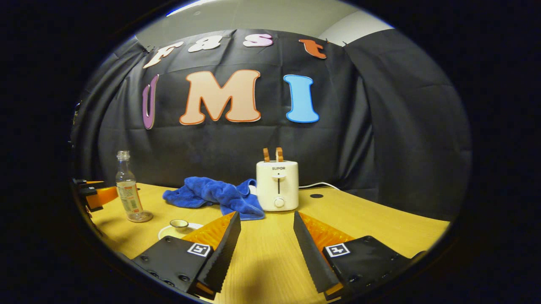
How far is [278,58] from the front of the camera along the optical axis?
0.64m

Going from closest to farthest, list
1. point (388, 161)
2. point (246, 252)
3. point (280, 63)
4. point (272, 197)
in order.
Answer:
point (246, 252), point (272, 197), point (388, 161), point (280, 63)

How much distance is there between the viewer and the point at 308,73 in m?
0.66

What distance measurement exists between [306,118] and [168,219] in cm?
72.6

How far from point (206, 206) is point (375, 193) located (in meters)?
0.83

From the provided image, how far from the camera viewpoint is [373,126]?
1.943 feet

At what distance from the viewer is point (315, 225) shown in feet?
0.37

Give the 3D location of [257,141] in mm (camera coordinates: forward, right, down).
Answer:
(627, -62, -75)

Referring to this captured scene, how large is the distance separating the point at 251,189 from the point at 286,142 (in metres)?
0.32

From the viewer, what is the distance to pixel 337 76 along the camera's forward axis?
64.6cm

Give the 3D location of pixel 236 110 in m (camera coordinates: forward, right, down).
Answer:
(0.605, -0.162, -0.241)

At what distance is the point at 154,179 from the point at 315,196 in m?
0.86

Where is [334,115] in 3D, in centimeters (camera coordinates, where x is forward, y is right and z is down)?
(63.4, 33.8, -23.5)

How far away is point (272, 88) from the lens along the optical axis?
0.63 m

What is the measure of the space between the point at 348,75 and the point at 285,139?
64.8 cm

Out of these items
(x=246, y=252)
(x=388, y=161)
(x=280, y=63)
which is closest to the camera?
(x=246, y=252)

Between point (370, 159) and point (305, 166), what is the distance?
1.239 feet

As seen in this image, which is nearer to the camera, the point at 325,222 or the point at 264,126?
the point at 325,222

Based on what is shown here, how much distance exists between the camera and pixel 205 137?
59.2 cm

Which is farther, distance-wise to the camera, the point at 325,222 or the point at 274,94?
the point at 274,94

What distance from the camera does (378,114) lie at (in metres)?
0.54

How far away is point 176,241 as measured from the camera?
0.06 metres

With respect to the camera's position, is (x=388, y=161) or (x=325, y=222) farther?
(x=388, y=161)
